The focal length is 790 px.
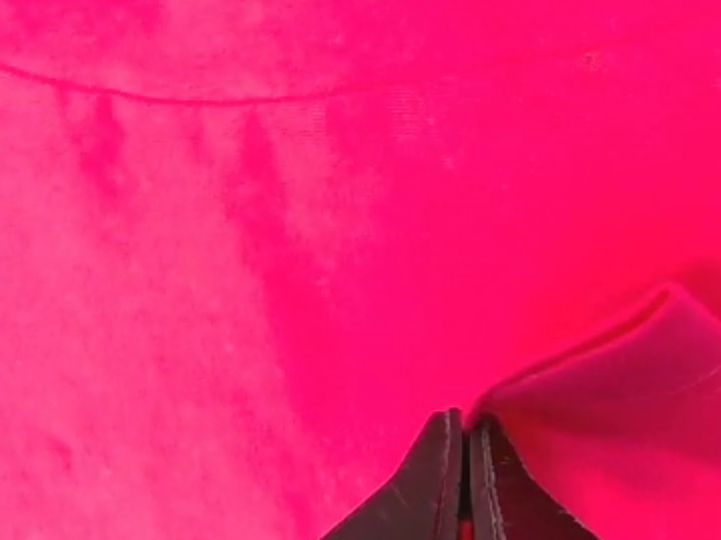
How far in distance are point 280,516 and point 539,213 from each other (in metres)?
0.105

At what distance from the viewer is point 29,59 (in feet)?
0.597

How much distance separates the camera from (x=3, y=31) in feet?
0.594

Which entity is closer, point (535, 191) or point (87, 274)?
point (535, 191)

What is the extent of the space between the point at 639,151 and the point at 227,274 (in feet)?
0.304

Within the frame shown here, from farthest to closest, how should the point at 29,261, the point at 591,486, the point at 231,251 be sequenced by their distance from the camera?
the point at 29,261, the point at 231,251, the point at 591,486

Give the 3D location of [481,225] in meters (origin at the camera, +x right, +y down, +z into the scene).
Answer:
(0.023, -0.008, 0.152)

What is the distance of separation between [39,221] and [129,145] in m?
0.035

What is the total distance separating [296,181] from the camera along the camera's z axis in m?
0.166

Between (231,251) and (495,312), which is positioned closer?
(495,312)

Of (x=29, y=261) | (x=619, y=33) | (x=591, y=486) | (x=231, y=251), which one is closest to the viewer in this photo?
(x=619, y=33)

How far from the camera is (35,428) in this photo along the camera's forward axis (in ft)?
0.734

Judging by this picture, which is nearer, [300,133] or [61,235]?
[300,133]

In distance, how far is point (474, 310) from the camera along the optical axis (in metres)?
0.159

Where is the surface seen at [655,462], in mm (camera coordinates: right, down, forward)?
(58, 38, 148)

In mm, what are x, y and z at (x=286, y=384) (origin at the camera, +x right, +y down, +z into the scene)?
(-17, 27, 185)

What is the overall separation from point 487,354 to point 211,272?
0.212 ft

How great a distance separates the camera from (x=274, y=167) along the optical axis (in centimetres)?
16.7

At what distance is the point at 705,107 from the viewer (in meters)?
0.128

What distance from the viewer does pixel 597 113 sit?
0.447ft

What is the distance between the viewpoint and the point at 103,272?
19.6cm

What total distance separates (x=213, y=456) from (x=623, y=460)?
0.337 ft

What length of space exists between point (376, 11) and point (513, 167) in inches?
1.46
